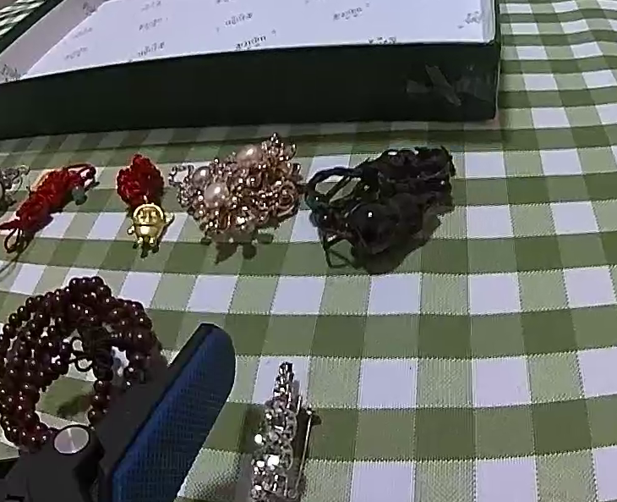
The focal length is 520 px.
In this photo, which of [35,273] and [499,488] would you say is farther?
[35,273]

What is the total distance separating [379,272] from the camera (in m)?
0.158

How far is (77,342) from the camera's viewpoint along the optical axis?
16.2 centimetres

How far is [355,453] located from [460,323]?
1.85 inches

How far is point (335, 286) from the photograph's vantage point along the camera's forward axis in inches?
6.22

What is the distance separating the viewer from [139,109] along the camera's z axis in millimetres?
233

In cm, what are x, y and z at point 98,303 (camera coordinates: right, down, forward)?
(-6.9, 1.8, 15.8)

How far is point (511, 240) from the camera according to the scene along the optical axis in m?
0.155

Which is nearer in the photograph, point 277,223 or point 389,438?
point 389,438

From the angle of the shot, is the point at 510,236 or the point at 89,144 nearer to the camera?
the point at 510,236

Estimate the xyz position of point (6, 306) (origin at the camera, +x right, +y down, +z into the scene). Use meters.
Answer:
(-0.123, 0.025, 0.182)

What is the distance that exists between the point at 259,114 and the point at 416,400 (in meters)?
0.142

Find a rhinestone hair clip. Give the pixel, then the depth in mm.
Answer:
(279, 450), 118 mm

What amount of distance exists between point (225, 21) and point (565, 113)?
22.2 centimetres

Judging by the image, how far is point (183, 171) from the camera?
0.213m

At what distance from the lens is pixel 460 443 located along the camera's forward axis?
0.386 feet

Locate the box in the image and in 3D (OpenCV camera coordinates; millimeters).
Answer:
[226,100], at (-38, -63, 218)

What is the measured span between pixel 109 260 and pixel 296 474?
0.108 m

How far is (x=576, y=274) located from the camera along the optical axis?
0.141 meters
